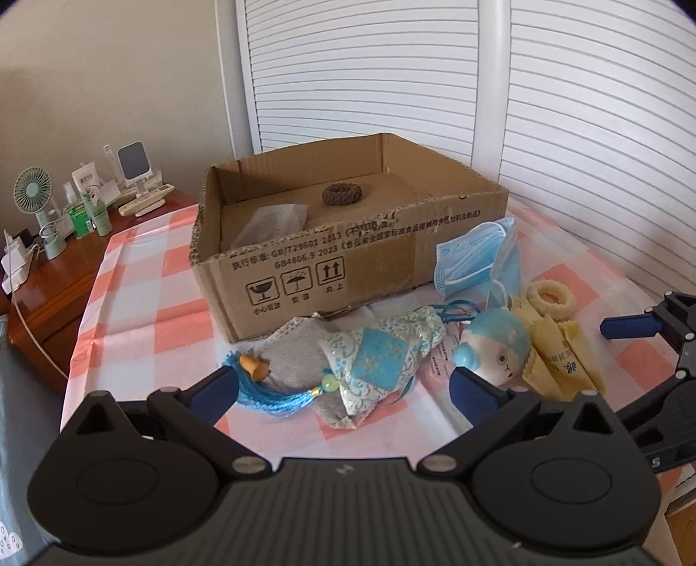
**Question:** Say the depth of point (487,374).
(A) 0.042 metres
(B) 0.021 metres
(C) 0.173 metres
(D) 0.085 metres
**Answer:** (C)

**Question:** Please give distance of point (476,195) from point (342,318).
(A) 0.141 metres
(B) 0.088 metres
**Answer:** (A)

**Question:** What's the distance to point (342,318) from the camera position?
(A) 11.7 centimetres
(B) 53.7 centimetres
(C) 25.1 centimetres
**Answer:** (C)

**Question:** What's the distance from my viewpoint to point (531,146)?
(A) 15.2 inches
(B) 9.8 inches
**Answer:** (A)

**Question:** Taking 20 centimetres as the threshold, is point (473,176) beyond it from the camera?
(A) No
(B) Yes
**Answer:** (B)

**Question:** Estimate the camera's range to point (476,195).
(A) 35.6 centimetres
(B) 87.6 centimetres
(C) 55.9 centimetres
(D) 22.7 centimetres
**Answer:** (D)

